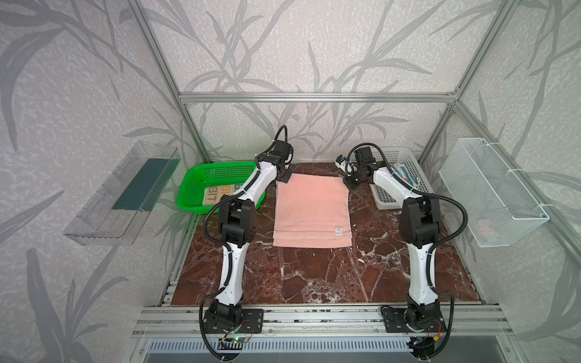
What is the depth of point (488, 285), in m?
0.838
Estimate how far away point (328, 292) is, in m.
0.817
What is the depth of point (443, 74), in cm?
91.6
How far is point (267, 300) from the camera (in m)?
0.801
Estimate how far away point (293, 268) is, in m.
0.868
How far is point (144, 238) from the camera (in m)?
0.795
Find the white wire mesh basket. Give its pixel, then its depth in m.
(487, 208), 0.807 m
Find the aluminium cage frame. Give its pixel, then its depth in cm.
(185, 99), 95.5 cm
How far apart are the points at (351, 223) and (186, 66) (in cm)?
93.6
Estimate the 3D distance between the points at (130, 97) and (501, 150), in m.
1.259
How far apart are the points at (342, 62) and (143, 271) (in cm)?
107.3
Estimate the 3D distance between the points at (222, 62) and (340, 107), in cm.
52.6
